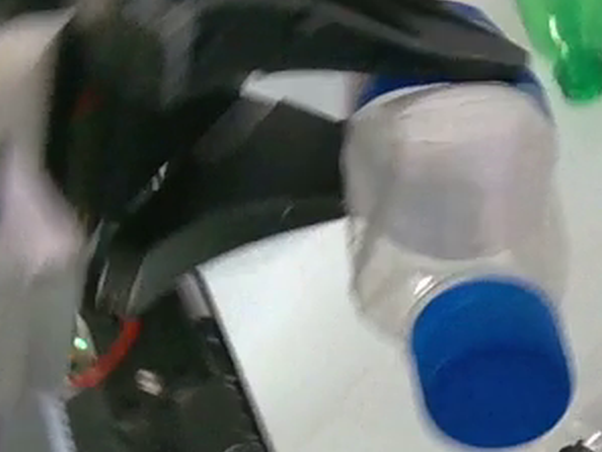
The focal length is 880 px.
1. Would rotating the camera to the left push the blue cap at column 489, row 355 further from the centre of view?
yes
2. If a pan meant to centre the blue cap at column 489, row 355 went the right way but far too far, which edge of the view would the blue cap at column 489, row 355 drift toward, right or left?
left
